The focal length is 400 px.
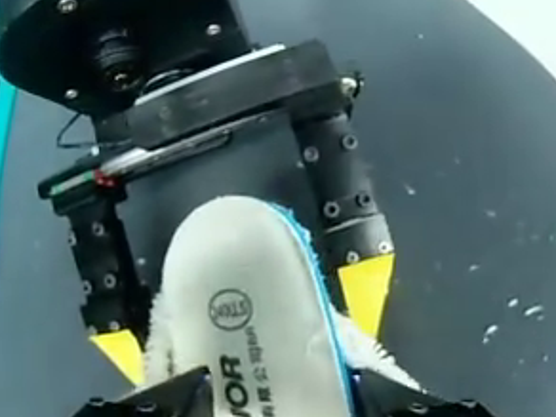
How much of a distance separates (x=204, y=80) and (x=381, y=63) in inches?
5.33

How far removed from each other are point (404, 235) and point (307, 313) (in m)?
0.08

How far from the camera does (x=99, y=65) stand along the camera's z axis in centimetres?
10.0

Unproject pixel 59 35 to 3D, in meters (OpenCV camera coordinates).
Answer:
(-0.057, -0.046, 0.087)

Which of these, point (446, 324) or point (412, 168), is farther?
point (412, 168)

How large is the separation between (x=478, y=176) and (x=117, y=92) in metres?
0.16

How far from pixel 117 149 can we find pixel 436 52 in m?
0.19

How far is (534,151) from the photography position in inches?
6.86

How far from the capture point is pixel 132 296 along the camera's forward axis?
0.15 m

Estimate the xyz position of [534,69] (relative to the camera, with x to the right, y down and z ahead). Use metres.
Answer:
(0.155, -0.087, 0.200)

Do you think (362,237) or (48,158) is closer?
(362,237)

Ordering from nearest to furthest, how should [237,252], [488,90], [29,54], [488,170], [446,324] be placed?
[29,54], [237,252], [446,324], [488,170], [488,90]

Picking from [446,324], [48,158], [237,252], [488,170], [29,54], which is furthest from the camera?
[48,158]

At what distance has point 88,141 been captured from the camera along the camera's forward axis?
0.852ft

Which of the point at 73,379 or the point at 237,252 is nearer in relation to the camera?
the point at 237,252

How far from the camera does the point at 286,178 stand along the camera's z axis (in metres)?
0.20

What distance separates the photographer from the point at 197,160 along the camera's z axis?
0.728 ft

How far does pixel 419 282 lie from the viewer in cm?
16.0

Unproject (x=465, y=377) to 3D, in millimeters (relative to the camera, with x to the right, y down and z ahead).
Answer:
(74, 66, 136)

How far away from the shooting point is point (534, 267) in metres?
0.15

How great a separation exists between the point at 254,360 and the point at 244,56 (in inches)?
3.85

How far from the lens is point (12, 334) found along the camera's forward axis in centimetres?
20.0

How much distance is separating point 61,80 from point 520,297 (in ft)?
0.61
